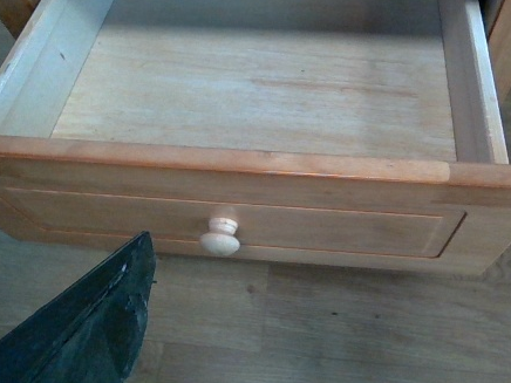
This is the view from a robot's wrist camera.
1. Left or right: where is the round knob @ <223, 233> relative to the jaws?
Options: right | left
left
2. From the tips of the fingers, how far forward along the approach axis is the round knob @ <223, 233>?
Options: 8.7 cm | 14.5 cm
14.5 cm
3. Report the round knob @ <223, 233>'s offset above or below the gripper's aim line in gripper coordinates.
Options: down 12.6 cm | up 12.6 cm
down 12.6 cm
